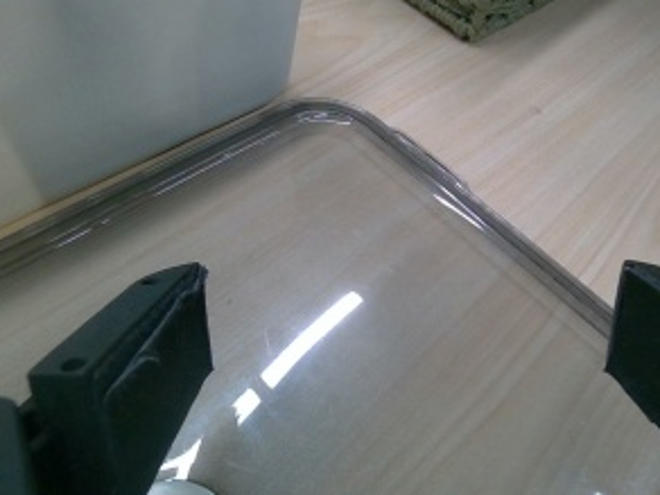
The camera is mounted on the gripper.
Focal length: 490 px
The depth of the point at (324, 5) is 10.0 inches.
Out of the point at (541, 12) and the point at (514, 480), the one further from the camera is the point at (541, 12).
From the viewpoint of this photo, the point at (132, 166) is 6.8 inches away.
